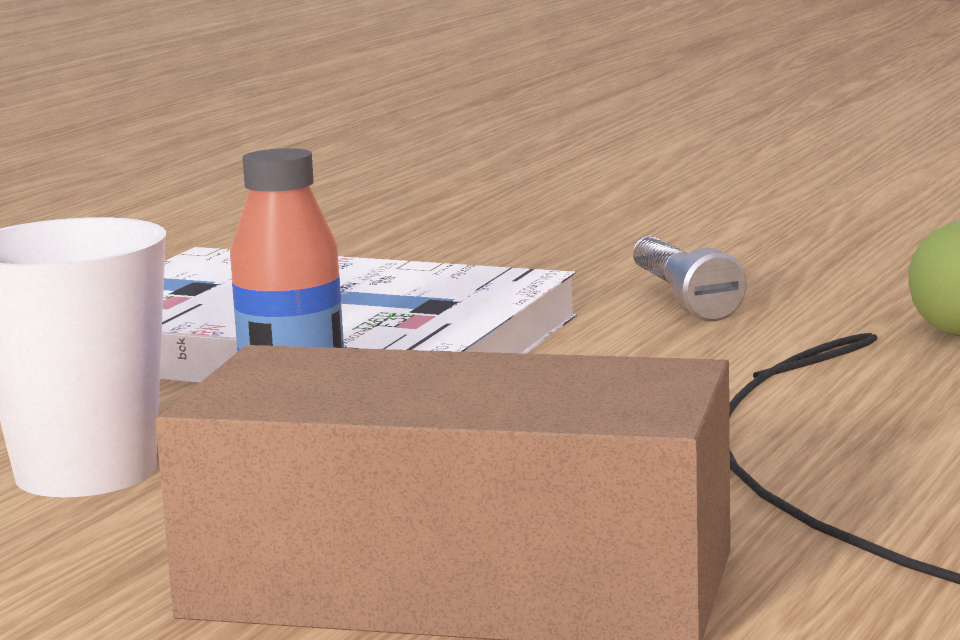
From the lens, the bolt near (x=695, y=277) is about 105.0 cm away.
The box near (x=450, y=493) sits 67.5 cm from the camera.
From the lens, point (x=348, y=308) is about 102.5 cm away.
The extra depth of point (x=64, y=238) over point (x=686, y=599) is 21.9 cm.
